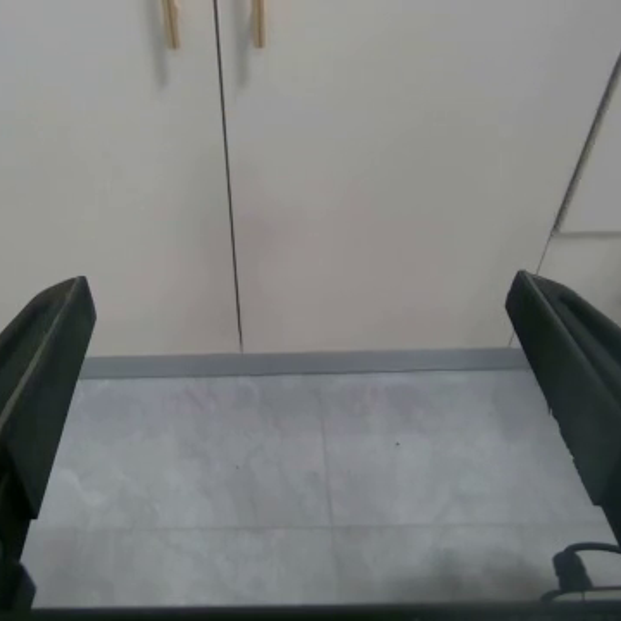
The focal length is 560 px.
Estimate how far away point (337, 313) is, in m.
0.85
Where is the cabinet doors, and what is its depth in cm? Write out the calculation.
Location: (402, 156)
Edges: (230, 175), (570, 175)
Apparent size = 570 - 230 = 340 px
Physical size: about 41.7 cm
Distance from the camera = focal length * physical size / apparent size = 560 * 41.7 / 340 = 68.7 cm
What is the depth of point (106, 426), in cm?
95.7
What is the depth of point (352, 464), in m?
0.89
